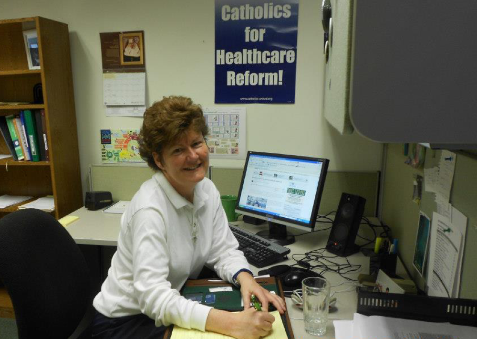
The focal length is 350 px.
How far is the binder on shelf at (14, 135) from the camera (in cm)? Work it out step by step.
Opposite edges: (9, 115), (20, 160)
Actual size ≈ 29.3 cm
Size in pixels = √((20 - 9)² + (160 - 115)²) = 46 px
Distance = focal length × actual size / size in pixels = 350 × 29.3 / 46 = 222.9 cm
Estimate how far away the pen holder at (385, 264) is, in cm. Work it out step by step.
Opposite edges: (369, 264), (396, 264)
Actual size ≈ 9.8 cm
Size in pixels = 396 - 369 = 27 px
Distance = focal length × actual size / size in pixels = 350 × 9.8 / 27 = 127.0 cm
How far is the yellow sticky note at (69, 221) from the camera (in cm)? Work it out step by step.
Opposite edges: (62, 225), (77, 216)
Actual size ≈ 9.9 cm
Size in pixels = √((77 - 62)² + (225 - 216)²) = 17 px
Distance = focal length × actual size / size in pixels = 350 × 9.9 / 17 = 203.8 cm
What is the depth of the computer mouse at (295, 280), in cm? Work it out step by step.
Opposite edges: (283, 277), (307, 277)
Actual size ≈ 8.6 cm
Size in pixels = 307 - 283 = 24 px
Distance = focal length × actual size / size in pixels = 350 × 8.6 / 24 = 125.4 cm
